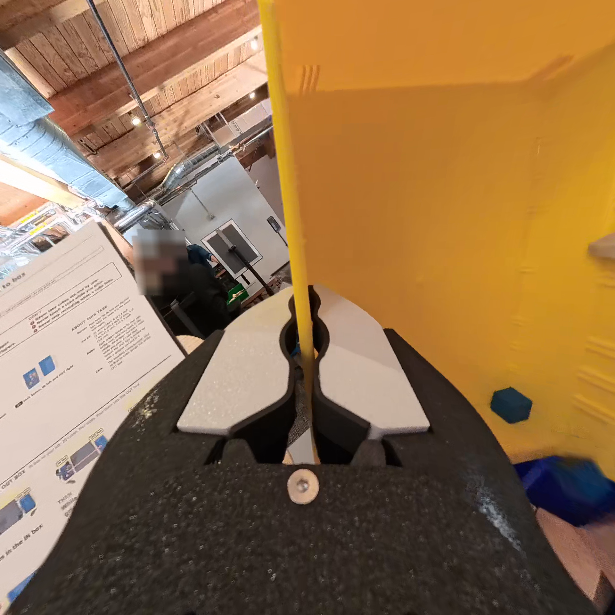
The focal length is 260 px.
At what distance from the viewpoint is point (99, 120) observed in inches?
116.60

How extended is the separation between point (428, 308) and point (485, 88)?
5.95 inches

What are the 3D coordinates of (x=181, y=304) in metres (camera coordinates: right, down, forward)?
(-0.651, -0.017, 1.332)

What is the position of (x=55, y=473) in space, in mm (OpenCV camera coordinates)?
(-267, 175, 273)

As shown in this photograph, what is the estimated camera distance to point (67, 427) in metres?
0.285

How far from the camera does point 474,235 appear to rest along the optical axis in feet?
0.646

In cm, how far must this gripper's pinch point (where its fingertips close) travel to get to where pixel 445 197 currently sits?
13.1

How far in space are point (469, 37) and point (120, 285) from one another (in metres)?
0.403

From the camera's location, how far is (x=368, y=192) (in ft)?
0.585

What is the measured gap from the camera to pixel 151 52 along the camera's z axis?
299.9cm

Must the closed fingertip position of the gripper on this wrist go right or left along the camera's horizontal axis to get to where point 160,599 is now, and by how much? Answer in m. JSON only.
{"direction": "left", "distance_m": 0.020}

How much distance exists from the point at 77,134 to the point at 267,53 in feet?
14.132

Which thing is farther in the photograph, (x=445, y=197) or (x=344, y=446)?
(x=445, y=197)

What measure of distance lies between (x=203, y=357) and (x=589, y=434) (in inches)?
11.03

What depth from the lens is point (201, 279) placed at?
1.498 metres

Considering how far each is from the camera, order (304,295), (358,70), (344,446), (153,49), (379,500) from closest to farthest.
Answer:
(379,500)
(344,446)
(304,295)
(358,70)
(153,49)

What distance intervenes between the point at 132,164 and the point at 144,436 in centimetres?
559.1

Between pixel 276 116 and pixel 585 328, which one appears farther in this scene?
pixel 585 328

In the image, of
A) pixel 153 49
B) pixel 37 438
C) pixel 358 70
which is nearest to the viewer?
pixel 358 70

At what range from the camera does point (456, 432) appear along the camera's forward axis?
6.2 cm

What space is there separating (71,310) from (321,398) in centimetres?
39.8

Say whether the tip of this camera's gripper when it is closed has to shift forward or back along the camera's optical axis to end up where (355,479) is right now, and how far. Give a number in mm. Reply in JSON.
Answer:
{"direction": "back", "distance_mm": 93}

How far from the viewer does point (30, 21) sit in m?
1.815

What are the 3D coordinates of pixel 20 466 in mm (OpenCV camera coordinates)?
(-306, 169, 275)

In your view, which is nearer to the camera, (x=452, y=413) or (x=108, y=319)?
(x=452, y=413)

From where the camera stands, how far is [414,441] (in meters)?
0.060

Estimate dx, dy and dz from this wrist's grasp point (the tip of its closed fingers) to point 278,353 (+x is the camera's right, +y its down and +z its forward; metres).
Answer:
(-0.008, 0.024, -0.059)
